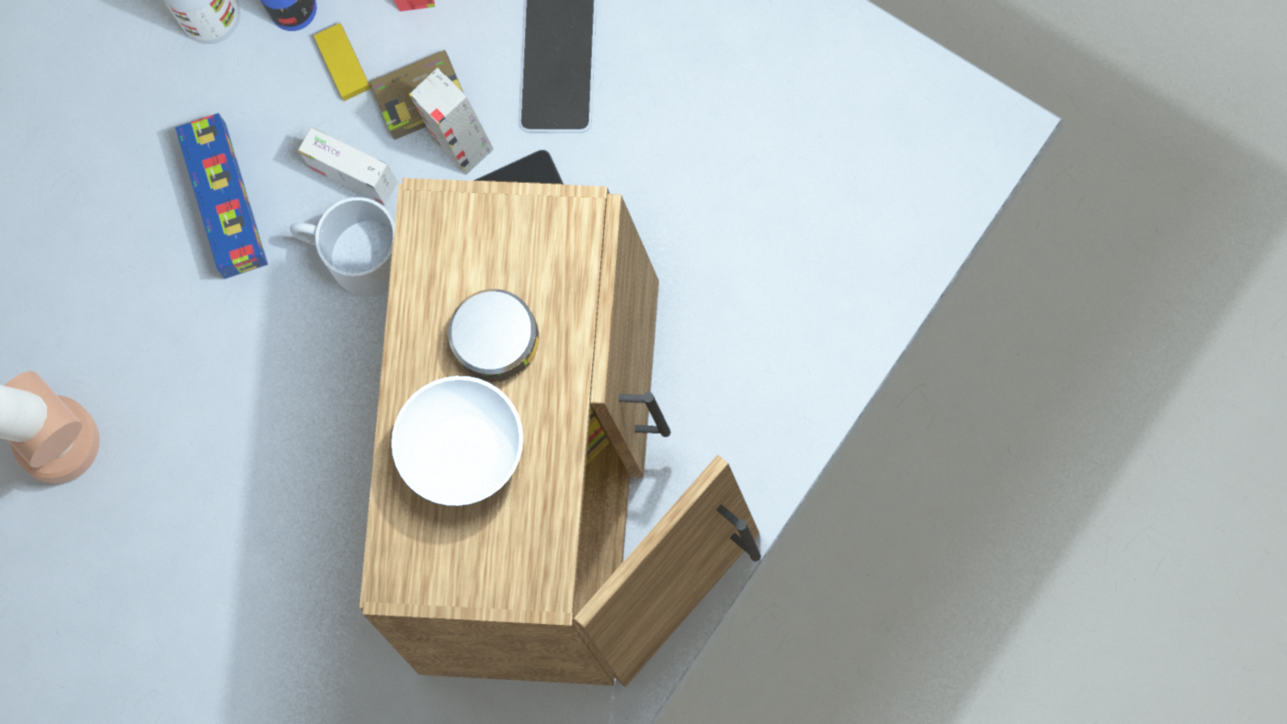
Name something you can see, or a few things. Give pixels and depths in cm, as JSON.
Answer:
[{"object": "block", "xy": [342, 62], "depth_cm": 492.4}]

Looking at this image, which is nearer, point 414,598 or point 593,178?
point 414,598

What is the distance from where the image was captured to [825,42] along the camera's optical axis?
4884 mm

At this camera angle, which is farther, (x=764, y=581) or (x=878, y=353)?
(x=764, y=581)

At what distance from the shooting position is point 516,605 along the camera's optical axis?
174.63 inches

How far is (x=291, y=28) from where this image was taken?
4949mm

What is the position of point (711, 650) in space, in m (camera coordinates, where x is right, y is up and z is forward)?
(0.081, -0.344, 5.523)

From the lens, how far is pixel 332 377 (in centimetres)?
485.9

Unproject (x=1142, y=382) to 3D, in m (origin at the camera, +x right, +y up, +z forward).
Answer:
(0.595, -0.025, 5.541)

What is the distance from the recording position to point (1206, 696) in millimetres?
5441

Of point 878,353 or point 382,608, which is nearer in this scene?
point 382,608

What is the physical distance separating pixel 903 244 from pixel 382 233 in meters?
0.548

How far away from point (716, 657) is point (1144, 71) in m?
0.883

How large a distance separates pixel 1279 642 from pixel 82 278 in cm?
150.0

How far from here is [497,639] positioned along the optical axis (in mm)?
4533

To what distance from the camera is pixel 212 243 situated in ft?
15.967

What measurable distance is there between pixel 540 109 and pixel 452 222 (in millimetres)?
390

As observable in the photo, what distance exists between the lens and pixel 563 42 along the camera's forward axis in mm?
4909
